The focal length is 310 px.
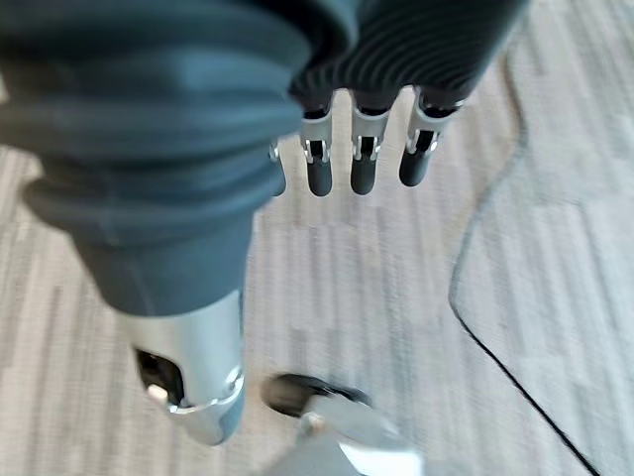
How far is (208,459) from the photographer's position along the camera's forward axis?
0.562 meters

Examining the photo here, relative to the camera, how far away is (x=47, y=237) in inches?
29.99

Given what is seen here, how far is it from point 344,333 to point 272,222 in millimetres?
267

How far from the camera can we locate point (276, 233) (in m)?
0.649

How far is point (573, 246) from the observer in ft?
1.849

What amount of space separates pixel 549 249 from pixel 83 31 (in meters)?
0.709

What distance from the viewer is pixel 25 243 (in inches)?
30.34

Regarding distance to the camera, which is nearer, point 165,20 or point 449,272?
point 165,20

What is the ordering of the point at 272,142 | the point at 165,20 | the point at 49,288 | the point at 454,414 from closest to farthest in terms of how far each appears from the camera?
1. the point at 165,20
2. the point at 272,142
3. the point at 454,414
4. the point at 49,288

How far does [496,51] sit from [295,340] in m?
0.564

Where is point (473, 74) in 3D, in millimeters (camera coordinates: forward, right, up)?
(76, 41, 44)

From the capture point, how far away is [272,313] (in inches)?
24.00

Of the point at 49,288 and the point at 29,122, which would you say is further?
the point at 49,288

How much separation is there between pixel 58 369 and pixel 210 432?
786 millimetres

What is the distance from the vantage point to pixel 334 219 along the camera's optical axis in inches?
25.05

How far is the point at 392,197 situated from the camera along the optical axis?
0.631m

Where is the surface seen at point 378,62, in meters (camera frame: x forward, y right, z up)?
(0.067, 0.016, 0.041)

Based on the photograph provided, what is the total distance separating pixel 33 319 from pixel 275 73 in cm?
91.6

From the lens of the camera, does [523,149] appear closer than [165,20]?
No

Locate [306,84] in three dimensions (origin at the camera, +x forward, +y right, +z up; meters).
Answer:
(0.069, 0.000, 0.038)

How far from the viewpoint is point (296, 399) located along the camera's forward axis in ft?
1.817

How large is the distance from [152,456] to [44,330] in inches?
14.88

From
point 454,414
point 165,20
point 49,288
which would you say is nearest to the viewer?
point 165,20
